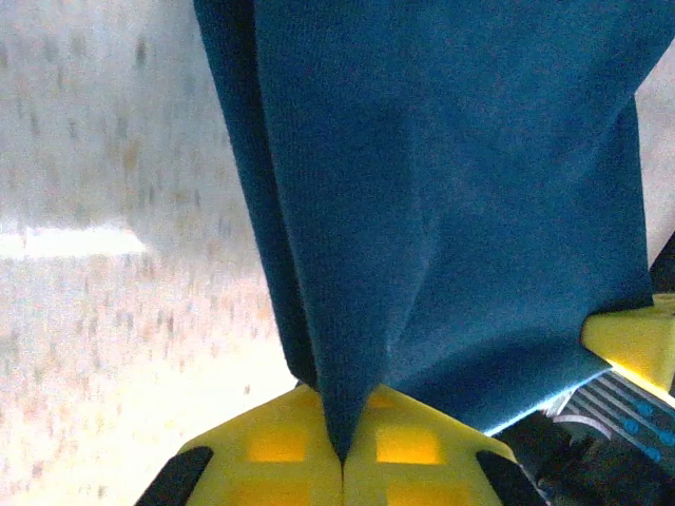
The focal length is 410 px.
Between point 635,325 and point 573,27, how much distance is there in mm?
136

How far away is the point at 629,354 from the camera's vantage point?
0.628ft

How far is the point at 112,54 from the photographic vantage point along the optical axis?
8.8 centimetres

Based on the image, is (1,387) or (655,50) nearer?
(1,387)

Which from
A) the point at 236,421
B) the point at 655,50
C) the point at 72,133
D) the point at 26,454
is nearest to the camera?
the point at 236,421

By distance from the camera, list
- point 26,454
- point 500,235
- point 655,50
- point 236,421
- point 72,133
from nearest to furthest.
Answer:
point 236,421 < point 72,133 < point 26,454 < point 500,235 < point 655,50

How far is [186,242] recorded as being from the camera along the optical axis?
0.399 ft

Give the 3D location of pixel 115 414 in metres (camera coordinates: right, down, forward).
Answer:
(-0.075, 0.055, 0.137)

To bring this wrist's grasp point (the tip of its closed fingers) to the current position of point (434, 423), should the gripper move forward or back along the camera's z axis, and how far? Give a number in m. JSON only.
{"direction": "back", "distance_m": 0.023}

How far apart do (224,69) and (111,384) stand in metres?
0.104

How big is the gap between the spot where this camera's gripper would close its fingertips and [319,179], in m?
0.051

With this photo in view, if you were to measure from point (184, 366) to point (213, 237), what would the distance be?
0.051 meters

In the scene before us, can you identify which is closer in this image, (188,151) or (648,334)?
(188,151)

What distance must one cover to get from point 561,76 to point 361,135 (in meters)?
0.120

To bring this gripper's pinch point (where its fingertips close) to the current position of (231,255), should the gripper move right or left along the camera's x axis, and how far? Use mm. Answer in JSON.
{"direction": "left", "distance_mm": 36}

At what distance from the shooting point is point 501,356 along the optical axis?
0.180 m

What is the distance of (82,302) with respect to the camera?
112 millimetres

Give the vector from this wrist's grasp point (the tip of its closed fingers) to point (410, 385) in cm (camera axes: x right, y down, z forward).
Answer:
(2.6, 1.5, 6.0)

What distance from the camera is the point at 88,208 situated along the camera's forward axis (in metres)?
0.101

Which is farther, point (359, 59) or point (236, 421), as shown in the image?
point (359, 59)

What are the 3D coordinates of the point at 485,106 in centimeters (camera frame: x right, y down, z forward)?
(5.5, -5.4, 15.3)

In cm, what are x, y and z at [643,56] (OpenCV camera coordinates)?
(14.8, -9.5, 19.6)

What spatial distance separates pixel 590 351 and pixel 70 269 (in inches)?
8.94

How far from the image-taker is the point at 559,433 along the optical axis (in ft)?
1.272

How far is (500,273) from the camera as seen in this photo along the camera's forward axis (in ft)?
0.562

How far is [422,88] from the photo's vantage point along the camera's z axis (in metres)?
0.127

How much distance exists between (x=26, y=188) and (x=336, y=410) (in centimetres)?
8.4
